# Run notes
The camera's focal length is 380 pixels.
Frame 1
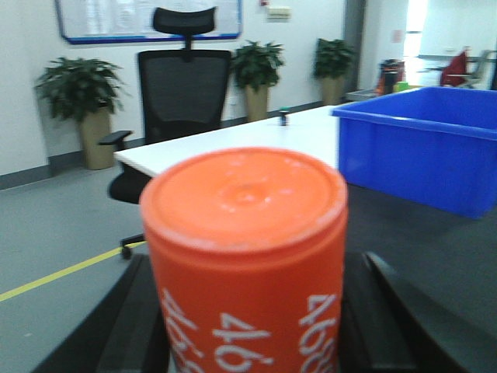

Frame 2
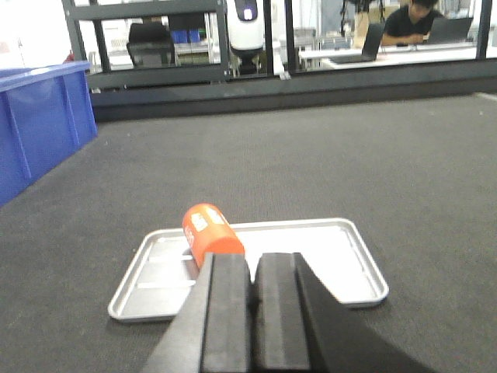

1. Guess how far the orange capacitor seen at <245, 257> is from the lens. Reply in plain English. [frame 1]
The orange capacitor seen at <245, 257> is at a depth of 0.070m.
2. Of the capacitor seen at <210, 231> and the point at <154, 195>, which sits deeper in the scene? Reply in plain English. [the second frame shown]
Of the capacitor seen at <210, 231> and the point at <154, 195>, the one sitting further away is the point at <154, 195>.
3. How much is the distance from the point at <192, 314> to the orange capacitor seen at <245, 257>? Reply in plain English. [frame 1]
The straight-line distance between the point at <192, 314> and the orange capacitor seen at <245, 257> is 0.019m.
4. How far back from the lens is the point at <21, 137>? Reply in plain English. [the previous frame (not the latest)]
Judging by eye, the point at <21, 137> is 3.297m from the camera.
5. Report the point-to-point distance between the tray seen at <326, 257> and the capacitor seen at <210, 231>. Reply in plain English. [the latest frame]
Measured in 3D, the distance from the tray seen at <326, 257> to the capacitor seen at <210, 231> is 0.117m.
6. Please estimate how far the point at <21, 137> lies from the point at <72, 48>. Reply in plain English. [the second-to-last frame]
The vector from the point at <21, 137> to the point at <72, 48> has a length of 0.909m.
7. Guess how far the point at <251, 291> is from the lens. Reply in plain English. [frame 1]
Along the camera's viewing axis, the point at <251, 291> is 0.072m out.
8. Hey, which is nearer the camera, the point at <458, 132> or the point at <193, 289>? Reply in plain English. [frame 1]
Of the point at <458, 132> and the point at <193, 289>, the shallower in depth is the point at <193, 289>.
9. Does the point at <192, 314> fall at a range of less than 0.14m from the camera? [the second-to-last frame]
yes
